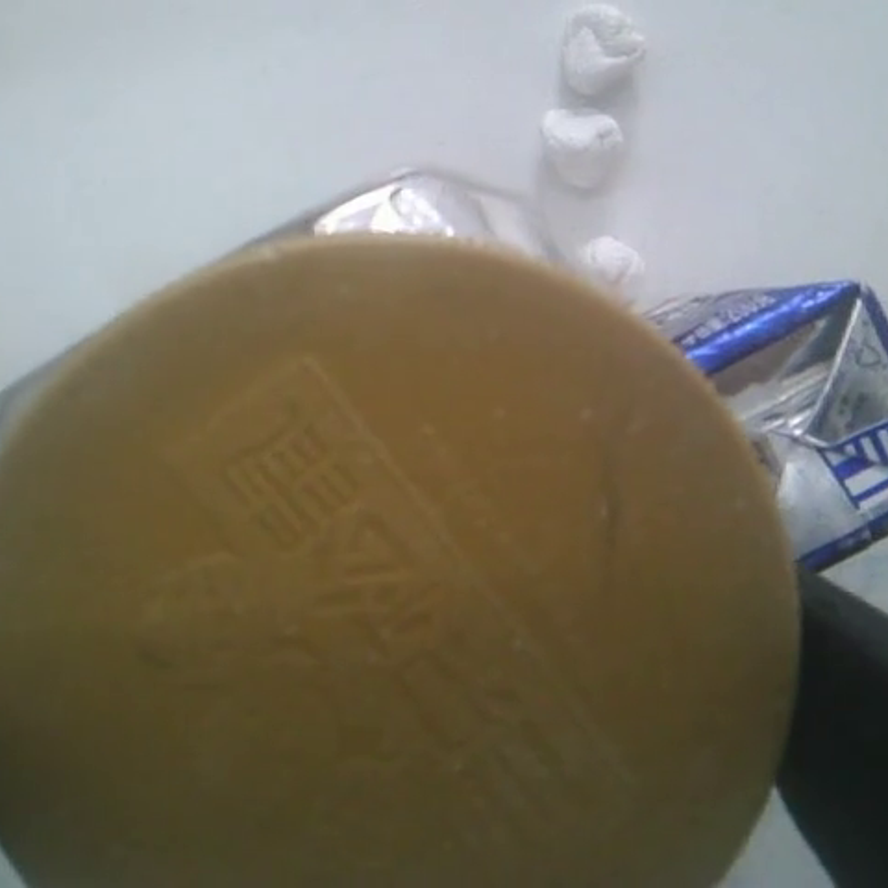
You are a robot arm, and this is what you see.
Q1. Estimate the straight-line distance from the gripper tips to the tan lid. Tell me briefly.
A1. Estimated at 43 mm.

